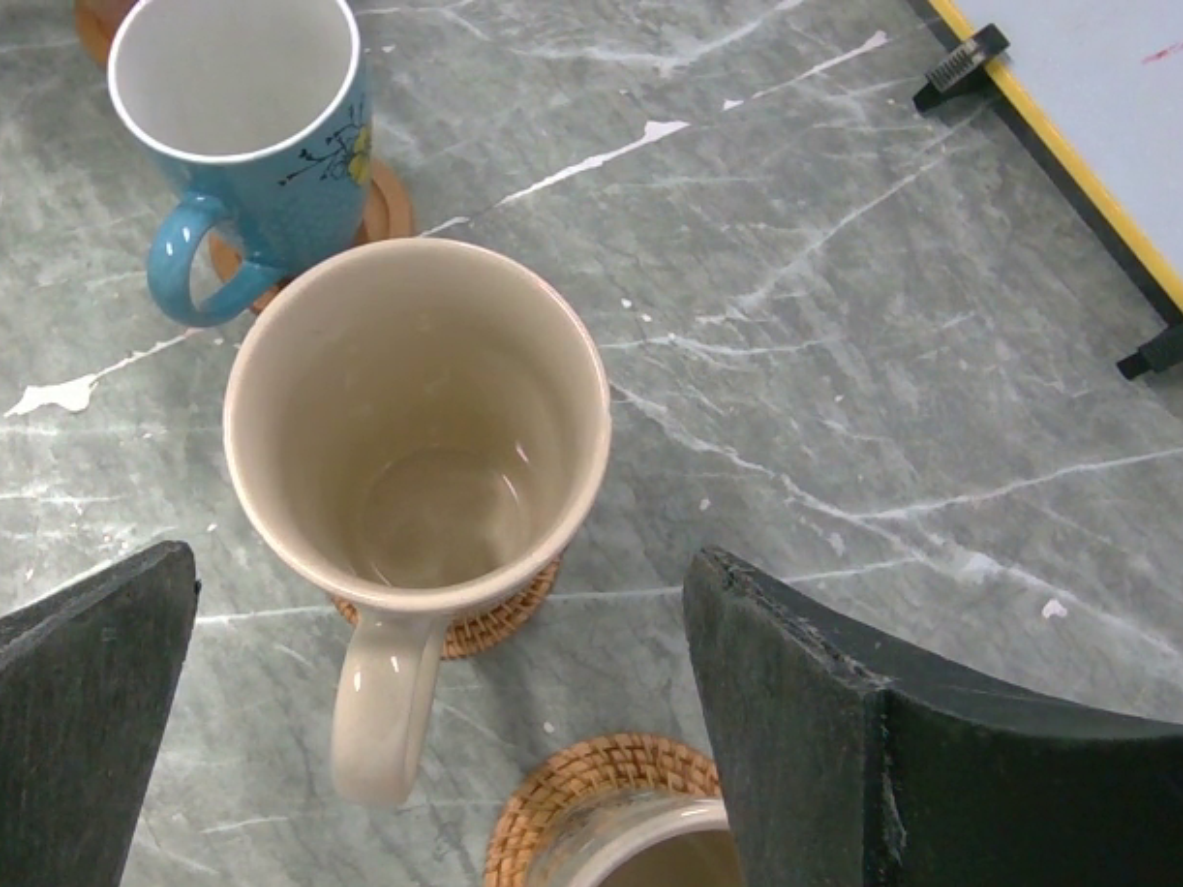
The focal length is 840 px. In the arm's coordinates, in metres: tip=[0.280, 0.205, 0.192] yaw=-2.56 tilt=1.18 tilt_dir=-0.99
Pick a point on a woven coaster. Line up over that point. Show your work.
Woven coaster: at (628, 760)
Spot straight below the gripper: (445, 597)
Gap right in the picture ≈ 0.062 m
Gap up in the picture ≈ -0.038 m
Picture right, in the arm's axes = (cos(yaw), sin(yaw)) = (cos(-2.56), sin(-2.56)) = (-0.836, -0.549)
Picture up, in the arm's axes = (-sin(yaw), cos(yaw)) = (0.549, -0.836)
Move = gap right × picture right + gap up × picture up = 0.062 × (-0.836, -0.549) + (-0.038) × (0.549, -0.836) = (-0.073, -0.002) m
Goal = tip + move = (0.280, 0.205) + (-0.073, -0.002) = (0.207, 0.203) m
Length of the move = √((-0.073)² + (-0.002)²) = 0.073 m
Lined up already (within 0.02 m)? 0.073 ≥ 0.02, so no
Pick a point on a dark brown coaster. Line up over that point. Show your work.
Dark brown coaster: at (390, 212)
Spot straight below the gripper: (445, 597)
Gap right in the picture ≈ -0.032 m
Gap up in the picture ≈ 0.192 m
Picture right, in the arm's axes = (cos(yaw), sin(yaw)) = (cos(-2.56), sin(-2.56)) = (-0.836, -0.549)
Picture up, in the arm's axes = (-sin(yaw), cos(yaw)) = (0.549, -0.836)
Move = gap right × picture right + gap up × picture up = -0.032 × (-0.836, -0.549) + 0.192 × (0.549, -0.836) = (0.132, -0.143) m
Goal = tip + move = (0.280, 0.205) + (0.132, -0.143) = (0.412, 0.062) m
Length of the move = √(0.132² + (-0.143)²) = 0.195 m
Lined up already (within 0.02 m)? 0.195 ≥ 0.02, so no
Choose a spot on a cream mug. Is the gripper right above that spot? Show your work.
Cream mug: at (417, 386)
Spot straight below the gripper: (445, 597)
Gap right in the picture ≈ -0.012 m
Gap up in the picture ≈ 0.078 m
Picture right, in the arm's axes = (cos(yaw), sin(yaw)) = (cos(-2.56), sin(-2.56)) = (-0.836, -0.549)
Picture up, in the arm's axes = (-sin(yaw), cos(yaw)) = (0.549, -0.836)
Move = gap right × picture right + gap up × picture up = -0.012 × (-0.836, -0.549) + 0.078 × (0.549, -0.836) = (0.053, -0.059) m
Goal = tip + move = (0.280, 0.205) + (0.053, -0.059) = (0.333, 0.146) m
Length of the move = √(0.053² + (-0.059)²) = 0.079 m
Lined up (within 0.02 m)? 0.079 ≥ 0.02, so no
